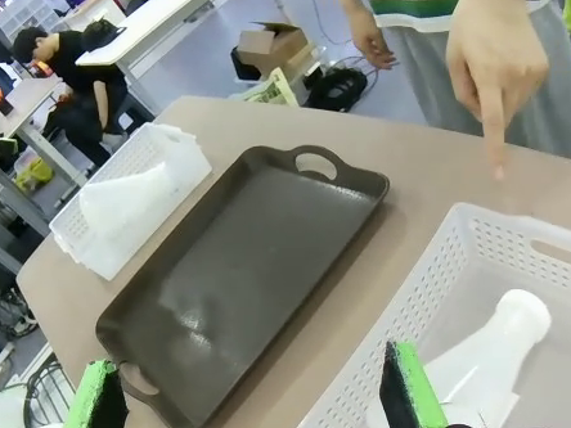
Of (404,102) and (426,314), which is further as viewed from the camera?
(404,102)

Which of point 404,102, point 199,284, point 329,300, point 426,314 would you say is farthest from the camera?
point 404,102

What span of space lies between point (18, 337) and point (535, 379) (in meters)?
2.769

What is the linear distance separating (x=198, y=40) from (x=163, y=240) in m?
3.813

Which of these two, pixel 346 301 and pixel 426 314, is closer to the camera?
pixel 426 314

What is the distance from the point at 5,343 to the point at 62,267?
81.99 inches

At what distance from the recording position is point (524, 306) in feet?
1.166

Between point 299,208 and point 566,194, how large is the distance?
348 mm

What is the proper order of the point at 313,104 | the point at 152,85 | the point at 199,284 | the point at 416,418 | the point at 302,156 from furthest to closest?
the point at 152,85, the point at 313,104, the point at 302,156, the point at 199,284, the point at 416,418

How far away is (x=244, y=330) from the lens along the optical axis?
0.540m

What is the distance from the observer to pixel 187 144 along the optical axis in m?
0.758

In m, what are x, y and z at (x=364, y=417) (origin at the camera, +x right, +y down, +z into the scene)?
(0.076, 0.186, 0.401)

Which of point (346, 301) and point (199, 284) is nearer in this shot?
point (346, 301)

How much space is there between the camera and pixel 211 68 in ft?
11.282

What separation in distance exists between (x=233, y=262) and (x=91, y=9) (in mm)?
5573

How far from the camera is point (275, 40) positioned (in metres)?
2.369

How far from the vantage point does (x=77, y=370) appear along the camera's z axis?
0.634 meters

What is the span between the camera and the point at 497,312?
37.6 cm

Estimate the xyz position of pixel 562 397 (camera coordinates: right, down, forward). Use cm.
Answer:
(24.5, 15.2, 33.4)

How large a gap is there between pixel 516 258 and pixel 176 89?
3424 mm

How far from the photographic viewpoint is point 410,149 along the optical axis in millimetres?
620

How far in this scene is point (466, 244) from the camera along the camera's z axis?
451 mm

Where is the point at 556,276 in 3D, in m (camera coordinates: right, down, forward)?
(0.256, 0.053, 0.386)
